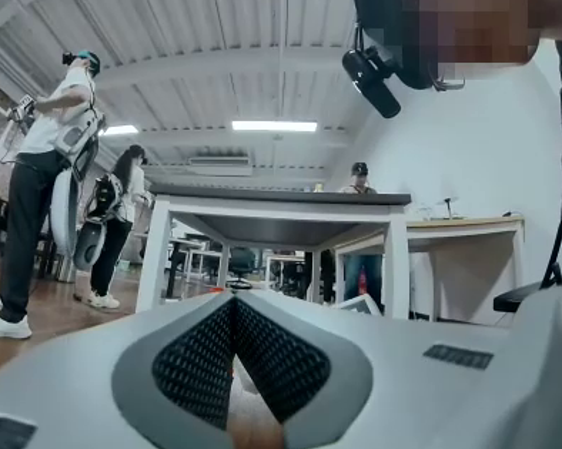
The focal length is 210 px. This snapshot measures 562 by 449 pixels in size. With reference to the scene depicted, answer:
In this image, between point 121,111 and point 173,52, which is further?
point 121,111

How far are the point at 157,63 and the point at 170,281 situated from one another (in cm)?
290.6

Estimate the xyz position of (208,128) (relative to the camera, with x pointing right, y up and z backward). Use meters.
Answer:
(-1.342, 1.812, -3.671)

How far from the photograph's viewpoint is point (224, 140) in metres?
3.649

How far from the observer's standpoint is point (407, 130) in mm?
2304

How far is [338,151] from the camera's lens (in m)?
4.493

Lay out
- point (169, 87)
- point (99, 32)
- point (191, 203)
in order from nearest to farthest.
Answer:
point (191, 203)
point (99, 32)
point (169, 87)

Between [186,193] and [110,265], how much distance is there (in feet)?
5.063

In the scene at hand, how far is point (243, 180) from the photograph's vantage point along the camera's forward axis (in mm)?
5103

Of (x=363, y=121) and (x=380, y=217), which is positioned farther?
(x=363, y=121)

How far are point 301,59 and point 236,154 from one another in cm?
285.8

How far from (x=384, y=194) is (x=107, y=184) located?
1.965m

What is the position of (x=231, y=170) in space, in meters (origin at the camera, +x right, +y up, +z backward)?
(-1.077, 1.195, -4.593)

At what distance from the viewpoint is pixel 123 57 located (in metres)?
1.829

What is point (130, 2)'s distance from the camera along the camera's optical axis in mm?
1146

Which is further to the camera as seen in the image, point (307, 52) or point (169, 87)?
point (169, 87)

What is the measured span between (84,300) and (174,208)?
67.52 inches

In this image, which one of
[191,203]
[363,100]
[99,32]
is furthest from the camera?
[363,100]

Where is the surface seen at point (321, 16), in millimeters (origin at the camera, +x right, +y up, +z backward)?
(563, 2167, -1689)

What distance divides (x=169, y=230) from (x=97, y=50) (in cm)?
319.1

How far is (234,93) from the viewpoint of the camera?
2.819m

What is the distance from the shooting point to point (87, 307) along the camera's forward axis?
1.266 m

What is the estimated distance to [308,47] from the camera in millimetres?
2061
